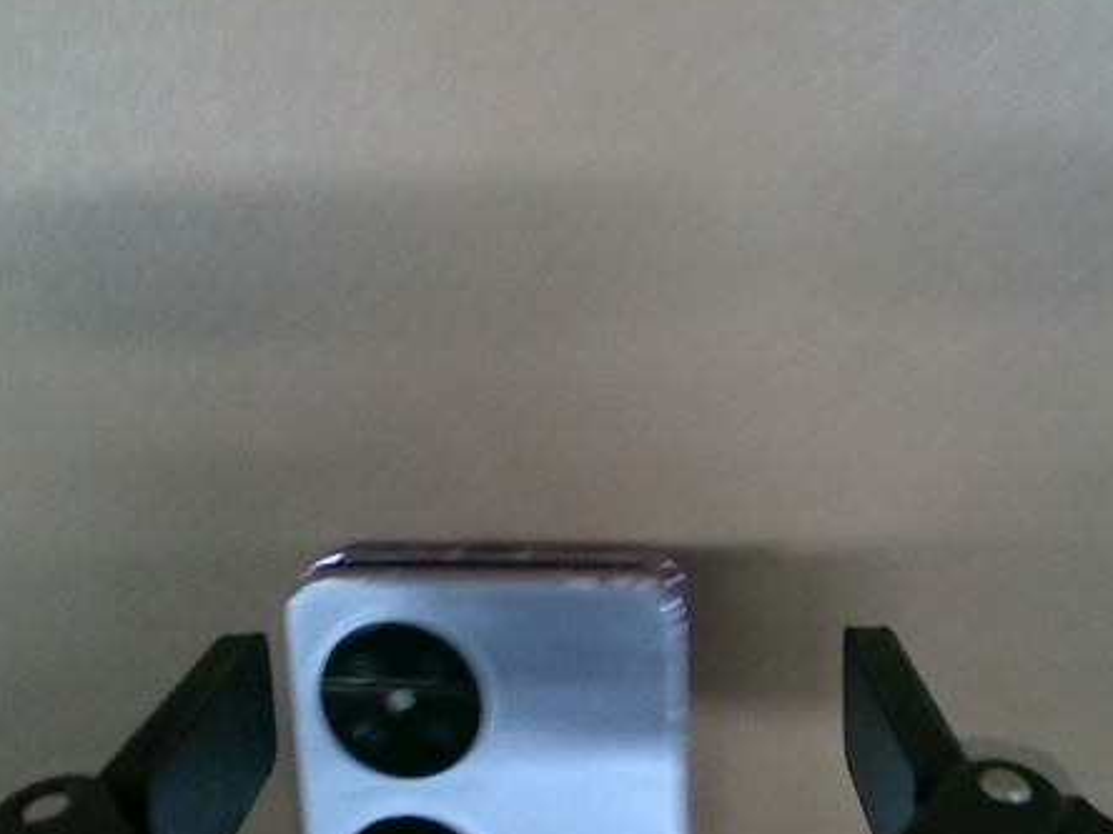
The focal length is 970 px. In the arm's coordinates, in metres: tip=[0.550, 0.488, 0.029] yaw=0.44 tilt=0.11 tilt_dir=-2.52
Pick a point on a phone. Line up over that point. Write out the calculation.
Phone: at (492, 692)
Going straight down, the gripper lands at: (561, 638)
Gap right in the picture ≈ -0.012 m
Gap up in the picture ≈ -0.011 m
Picture right, in the arm's axes = (cos(yaw), sin(yaw)) = (cos(0.44), sin(0.44)) = (0.905, 0.426)
Picture up, in the arm's axes = (-sin(yaw), cos(yaw)) = (-0.426, 0.905)
Move = gap right × picture right + gap up × picture up = -0.012 × (0.905, 0.426) + (-0.011) × (-0.426, 0.905) = (-0.006, -0.015) m
Target = tip + move = (0.550, 0.488) + (-0.006, -0.015) = (0.544, 0.473) m
Length of the move = √((-0.006)² + (-0.015)²) = 0.016 m
Lined up before the move (within 0.02 m)? 0.016 < 0.02, so yes
